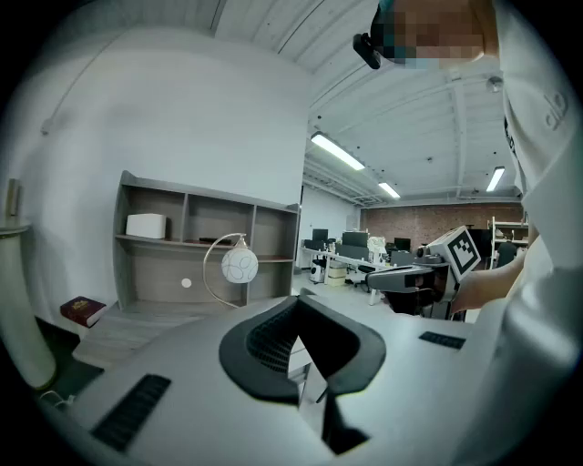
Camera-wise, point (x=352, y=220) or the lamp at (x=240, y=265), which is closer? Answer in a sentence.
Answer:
Between point (x=352, y=220) and the lamp at (x=240, y=265), the lens is nearest to the lamp at (x=240, y=265).
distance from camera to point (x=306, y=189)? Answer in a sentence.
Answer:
The distance from the camera to point (x=306, y=189) is 417 cm.
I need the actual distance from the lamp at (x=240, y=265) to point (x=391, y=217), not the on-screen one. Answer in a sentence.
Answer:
The segment joining the lamp at (x=240, y=265) and point (x=391, y=217) has a length of 573 cm.
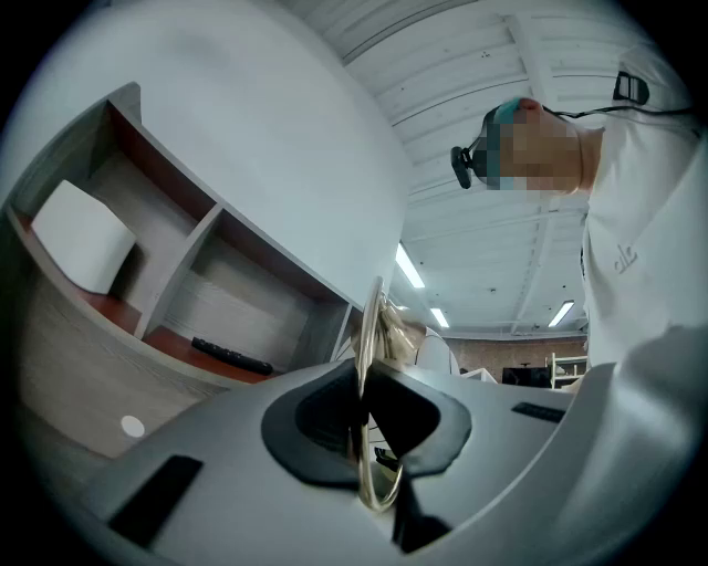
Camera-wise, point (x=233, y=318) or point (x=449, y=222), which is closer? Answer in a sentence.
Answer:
Between point (x=233, y=318) and point (x=449, y=222), the lens is nearest to point (x=233, y=318).
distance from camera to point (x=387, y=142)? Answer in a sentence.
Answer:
The distance from the camera to point (x=387, y=142) is 102 cm.
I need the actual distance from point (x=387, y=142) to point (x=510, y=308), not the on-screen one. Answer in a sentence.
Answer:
The segment joining point (x=387, y=142) and point (x=510, y=308) has a length of 421 cm.
